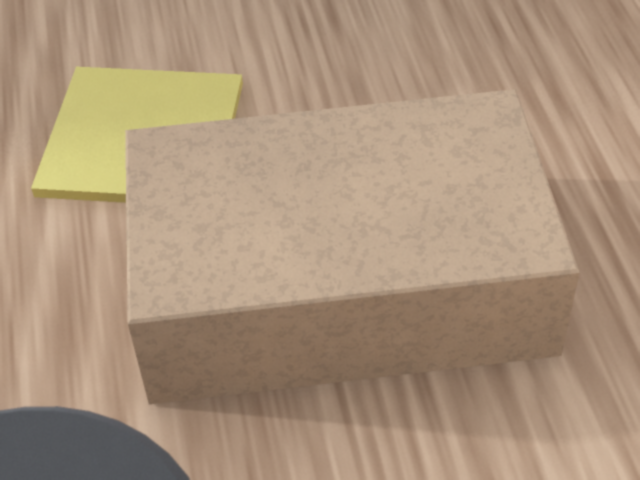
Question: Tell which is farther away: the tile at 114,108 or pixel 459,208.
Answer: The tile at 114,108.

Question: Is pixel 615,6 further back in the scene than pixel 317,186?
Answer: Yes.

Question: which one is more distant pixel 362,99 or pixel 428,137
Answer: Pixel 362,99.

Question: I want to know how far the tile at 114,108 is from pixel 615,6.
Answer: 18.4 centimeters.

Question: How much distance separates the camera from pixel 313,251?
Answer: 30.0 centimeters.

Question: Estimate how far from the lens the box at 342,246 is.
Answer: 30.1 centimeters.

